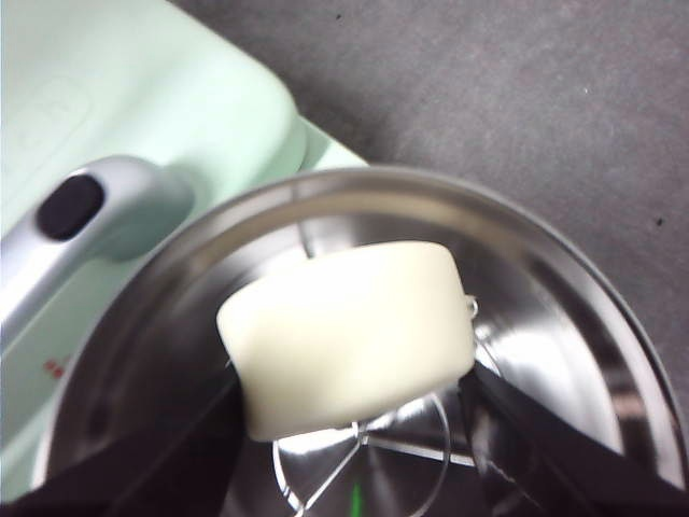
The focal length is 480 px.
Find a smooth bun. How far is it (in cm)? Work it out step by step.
Position in the image: (350, 335)
Opposite edges: (327, 254), (375, 417)
Apparent size = sqrt((375 - 327)**2 + (417 - 254)**2) = 170 px
Actual size ~ 3.4 cm
Depth = focal length * actual size / apparent size = 480 * 3.4 / 170 = 9.6 cm
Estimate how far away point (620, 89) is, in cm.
28.5
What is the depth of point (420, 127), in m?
0.284
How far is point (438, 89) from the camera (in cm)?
28.9
